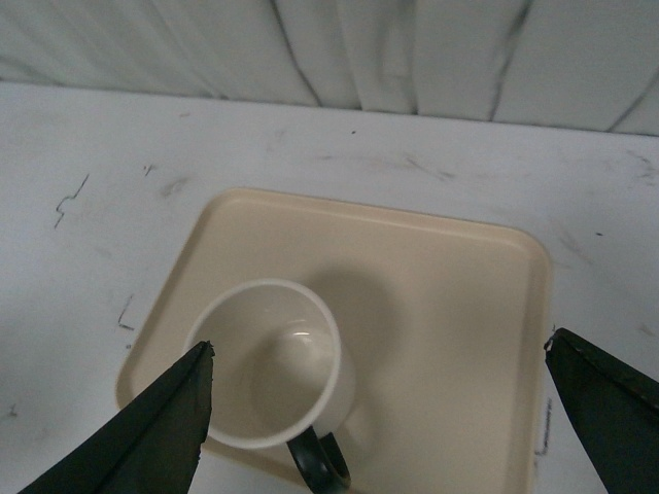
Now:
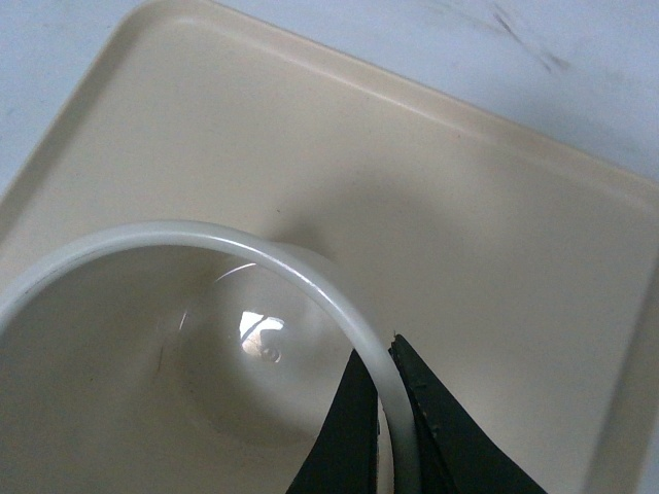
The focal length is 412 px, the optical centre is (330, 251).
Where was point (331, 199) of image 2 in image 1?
[328, 278]
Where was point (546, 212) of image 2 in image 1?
[455, 259]
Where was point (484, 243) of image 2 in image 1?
[421, 284]
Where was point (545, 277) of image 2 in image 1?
[462, 295]
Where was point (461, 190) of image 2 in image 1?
[403, 257]
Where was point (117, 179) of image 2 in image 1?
[208, 291]
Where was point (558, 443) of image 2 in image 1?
[490, 393]
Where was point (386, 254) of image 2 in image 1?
[365, 302]
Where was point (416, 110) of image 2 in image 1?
[369, 219]
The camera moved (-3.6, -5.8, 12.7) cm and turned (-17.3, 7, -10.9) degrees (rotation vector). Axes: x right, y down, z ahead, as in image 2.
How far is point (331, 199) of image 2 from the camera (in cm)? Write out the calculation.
In image 1: (328, 278)
Lens distortion: small
Without the rotation = (328, 278) rotated by (17.3, -7, 10.9) degrees = (283, 146)
Shift in y = 146 − 199 = -53 px
Pixels from centre = 146 − 251 = -105 px
Depth = (focal length × move down − pixels from centre × move ahead) / shift = (412 × (-5.8) − (-105) × 12.7) / (-53) = (-2389.6 − (-1333.5)) / (-53) = -1056.1 / (-53) = 19.9 cm
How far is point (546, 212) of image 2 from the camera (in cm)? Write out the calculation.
In image 1: (455, 259)
Lens distortion: small
Without the rotation = (455, 259) rotated by (17.3, -7, 10.9) degrees = (413, 153)
Shift in x = 413 − 546 = -133 px
Pixels from centre = 413 − 330 = 83 px
Depth = (focal length × move right − pixels from centre × move ahead) / shift = (412 × (-3.6) − 83 × 12.7) / (-133) = (-1483.2 − 1054.1) / (-133) = -2537.3 / (-133) = 19.1 cm
